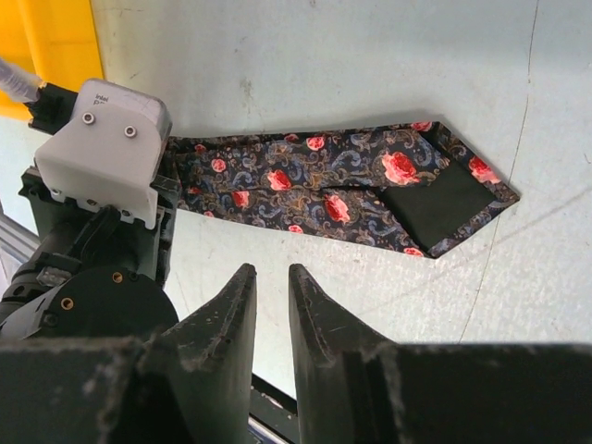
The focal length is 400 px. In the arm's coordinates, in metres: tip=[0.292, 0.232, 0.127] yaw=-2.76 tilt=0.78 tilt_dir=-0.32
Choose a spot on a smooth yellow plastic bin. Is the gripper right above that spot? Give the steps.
Smooth yellow plastic bin: at (36, 31)
Where the gripper would land: (389, 190)
Gap right in the image ≈ -0.259 m
Gap up in the image ≈ 0.091 m
Image right, in the arm's axes = (cos(yaw), sin(yaw)) = (cos(-2.76), sin(-2.76)) = (-0.928, -0.372)
Image up, in the arm's axes = (-sin(yaw), cos(yaw)) = (0.372, -0.928)
Move = gap right × image right + gap up × image up = -0.259 × (-0.928, -0.372) + 0.091 × (0.372, -0.928) = (0.274, 0.012) m
Target = tip + move = (0.292, 0.232) + (0.274, 0.012) = (0.566, 0.244) m
Length of the move = √(0.274² + 0.012²) = 0.274 m
Lined up (within 0.02 m)? 0.274 ≥ 0.02, so no
